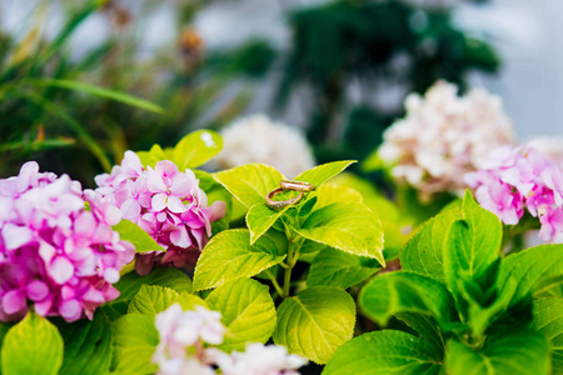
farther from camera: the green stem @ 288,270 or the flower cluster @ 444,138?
flower cluster
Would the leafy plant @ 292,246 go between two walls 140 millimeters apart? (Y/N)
Y
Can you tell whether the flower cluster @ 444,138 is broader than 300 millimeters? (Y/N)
N
